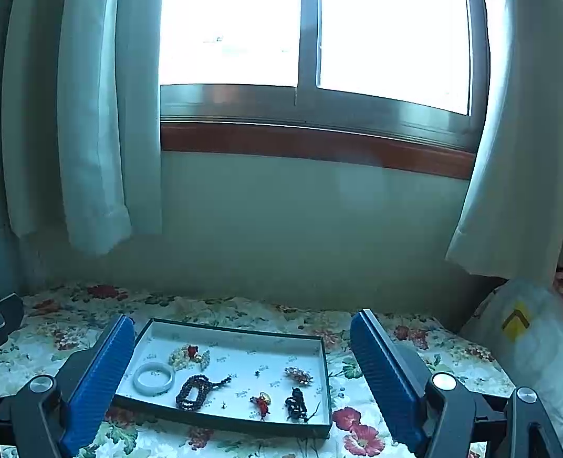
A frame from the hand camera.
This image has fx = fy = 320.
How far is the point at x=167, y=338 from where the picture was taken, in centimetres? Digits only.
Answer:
56.8
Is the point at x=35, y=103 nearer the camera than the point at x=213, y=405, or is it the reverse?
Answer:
point at x=213, y=405
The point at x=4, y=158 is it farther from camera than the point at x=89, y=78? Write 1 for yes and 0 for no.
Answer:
1
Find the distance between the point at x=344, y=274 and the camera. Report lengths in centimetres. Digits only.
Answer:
81.4
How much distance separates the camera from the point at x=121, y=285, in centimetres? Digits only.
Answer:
79.4
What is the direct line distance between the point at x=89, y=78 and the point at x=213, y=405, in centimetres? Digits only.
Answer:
60.6
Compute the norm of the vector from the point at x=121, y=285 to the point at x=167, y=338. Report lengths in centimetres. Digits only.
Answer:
31.9
